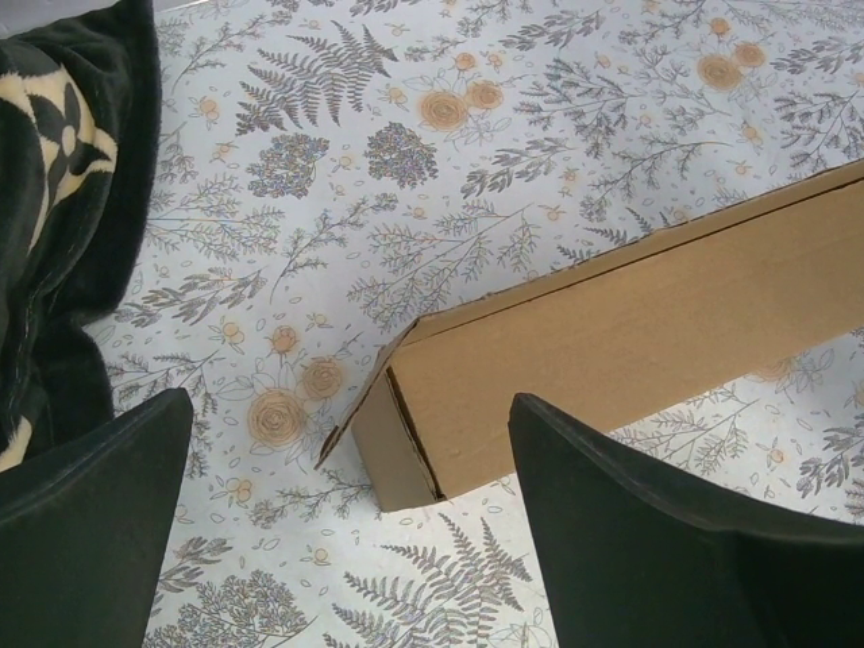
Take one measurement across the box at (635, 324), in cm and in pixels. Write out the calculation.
Physical span ≈ 6.5 cm
Edges: (606, 253), (669, 406)
Apparent span = √((669 - 606)² + (406 - 253)²) = 165 px
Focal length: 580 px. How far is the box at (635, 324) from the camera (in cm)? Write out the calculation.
Distance from the camera = focal length × physical span / apparent span = 580 × 6.5 / 165 = 22.8 cm
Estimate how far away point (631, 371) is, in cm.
22.9
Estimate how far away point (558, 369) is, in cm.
22.8
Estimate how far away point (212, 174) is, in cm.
45.2
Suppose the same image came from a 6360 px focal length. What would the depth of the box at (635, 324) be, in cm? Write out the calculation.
Distance from the camera = focal length × physical span / apparent span = 6360 × 6.5 / 165 = 250.5 cm
